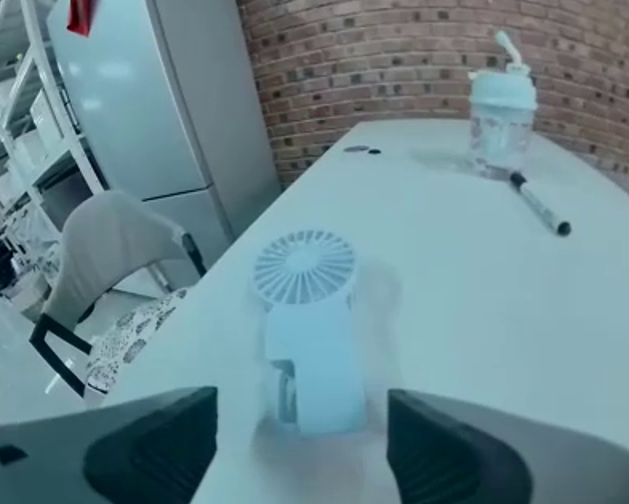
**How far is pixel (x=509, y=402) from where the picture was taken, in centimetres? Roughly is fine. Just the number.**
10

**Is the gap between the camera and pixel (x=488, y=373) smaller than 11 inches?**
yes

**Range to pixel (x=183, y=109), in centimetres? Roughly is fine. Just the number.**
59

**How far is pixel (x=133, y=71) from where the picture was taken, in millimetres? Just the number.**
510

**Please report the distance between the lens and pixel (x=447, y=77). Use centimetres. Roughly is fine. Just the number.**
82

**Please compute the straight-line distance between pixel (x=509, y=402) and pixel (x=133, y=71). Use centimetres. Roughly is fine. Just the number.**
97

